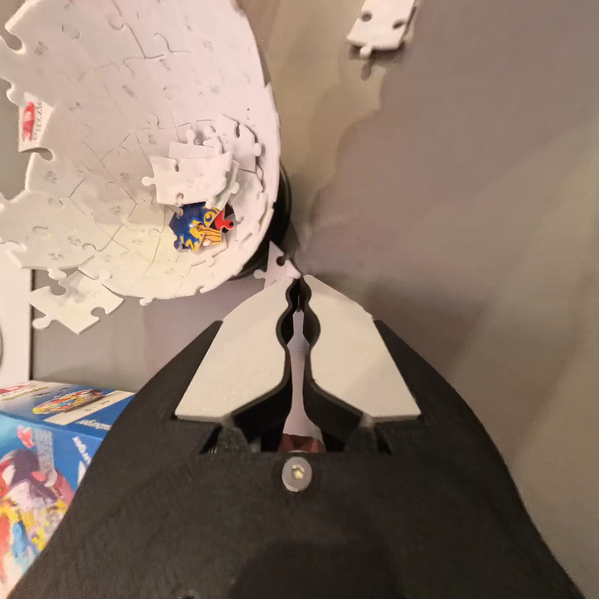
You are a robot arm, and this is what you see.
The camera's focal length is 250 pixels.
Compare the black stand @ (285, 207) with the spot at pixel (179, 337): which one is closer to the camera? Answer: the black stand @ (285, 207)
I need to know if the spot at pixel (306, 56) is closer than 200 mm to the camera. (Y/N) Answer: Y
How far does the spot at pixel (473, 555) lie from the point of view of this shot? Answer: 4.0 cm
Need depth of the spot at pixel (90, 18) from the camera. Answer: 10.2 cm
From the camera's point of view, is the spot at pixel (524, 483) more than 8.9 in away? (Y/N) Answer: N
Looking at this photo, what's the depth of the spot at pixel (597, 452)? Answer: 10.2 cm
